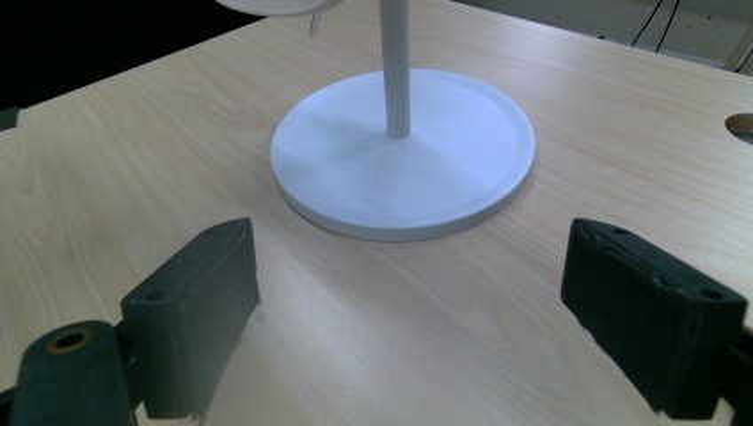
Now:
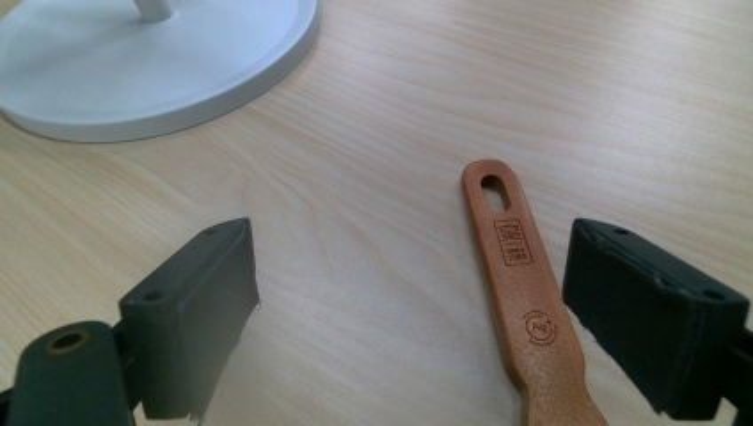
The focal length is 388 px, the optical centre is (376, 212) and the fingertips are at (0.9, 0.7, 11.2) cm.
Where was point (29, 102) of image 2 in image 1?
[313, 196]
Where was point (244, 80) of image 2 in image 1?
[486, 205]
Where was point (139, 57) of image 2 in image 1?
[392, 168]
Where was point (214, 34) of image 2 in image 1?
[451, 155]
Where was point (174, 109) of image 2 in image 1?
[430, 224]
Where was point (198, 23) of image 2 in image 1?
[435, 143]
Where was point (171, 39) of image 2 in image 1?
[416, 155]
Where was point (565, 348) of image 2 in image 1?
out of view
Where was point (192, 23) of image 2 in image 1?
[431, 142]
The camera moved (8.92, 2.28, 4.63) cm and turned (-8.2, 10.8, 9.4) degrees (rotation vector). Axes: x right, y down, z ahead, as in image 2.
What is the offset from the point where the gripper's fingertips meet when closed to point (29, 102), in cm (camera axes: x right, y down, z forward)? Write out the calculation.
In image 1: (313, 196)
Lens distortion: small
Corrected for the turn = (313, 196) rotated by (8.2, -10.8, -9.4) degrees = (227, 155)
Disparity in x = 227 - 29 = 198 px
Pixels from centre = 227 - 376 = -149 px
Depth = (focal length * move right - pixels from centre * move ahead) / disparity = (388 * 8.92 - (-149) * 4.63) / 198 = (3460.96 - (-689.87)) / 198 = 4150.83 / 198 = 21.0 cm
Right of the camera ~ -19.0 cm
Down from the camera ~ -6.0 cm
Offset = (right, down, depth) - fingertips = (-19.0, -6.0, 21.0) - (0.9, 0.7, 11.2) = (-19.9, -6.7, 9.8) cm
Is that point where the fingertips would close? no
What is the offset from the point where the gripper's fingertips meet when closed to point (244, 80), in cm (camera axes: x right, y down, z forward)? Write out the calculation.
In image 1: (486, 205)
Lens distortion: small
Corrected for the turn = (486, 205) rotated by (8.2, -10.8, -9.4) degrees = (404, 138)
Disparity in x = 404 - 244 = 160 px
Pixels from centre = 404 - 376 = 28 px
Depth = (focal length * move right - pixels from centre * move ahead) / disparity = (388 * 8.92 - 28 * 4.63) / 160 = (3460.96 - 129.64) / 160 = 3331.32 / 160 = 20.8 cm
Right of the camera = (x - centre x) * depth / focal length = (244 - 376) * 20.8 / 388 = -7.1 cm
Down from the camera = (y - centre y) * depth / focal length = (80 - 212) * 20.8 / 388 = -7.1 cm
Offset = (right, down, depth) - fingertips = (-7.1, -7.1, 20.8) - (0.9, 0.7, 11.2) = (-8.0, -7.8, 9.6) cm
Is that point where the fingertips would close? no
